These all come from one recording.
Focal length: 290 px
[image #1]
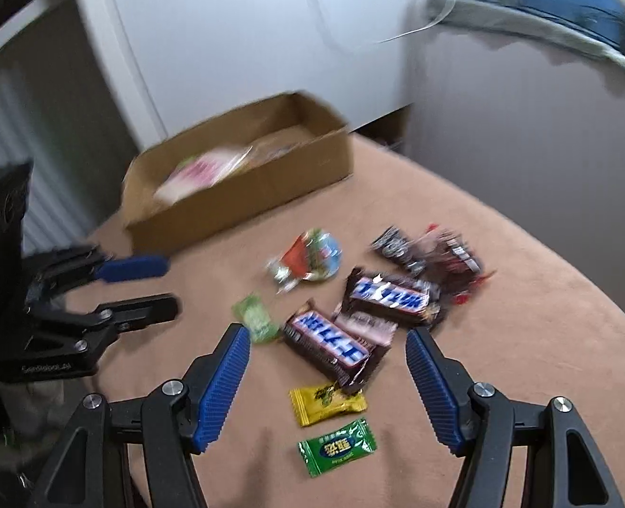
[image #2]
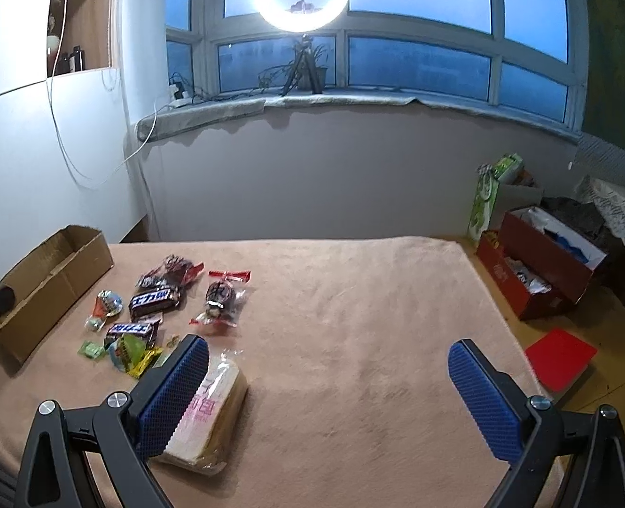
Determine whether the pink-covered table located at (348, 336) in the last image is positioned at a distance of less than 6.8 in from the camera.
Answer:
No
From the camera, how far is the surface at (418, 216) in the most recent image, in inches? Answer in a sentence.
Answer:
It's roughly 40.0 in from the lens.
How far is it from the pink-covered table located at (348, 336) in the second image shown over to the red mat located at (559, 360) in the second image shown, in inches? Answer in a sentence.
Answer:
It comes to 28.3 in.
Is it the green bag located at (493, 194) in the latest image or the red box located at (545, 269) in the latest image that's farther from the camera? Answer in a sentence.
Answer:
It's the green bag.
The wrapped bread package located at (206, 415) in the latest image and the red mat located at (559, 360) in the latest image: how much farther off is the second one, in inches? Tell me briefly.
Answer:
Estimated 13.9 in.
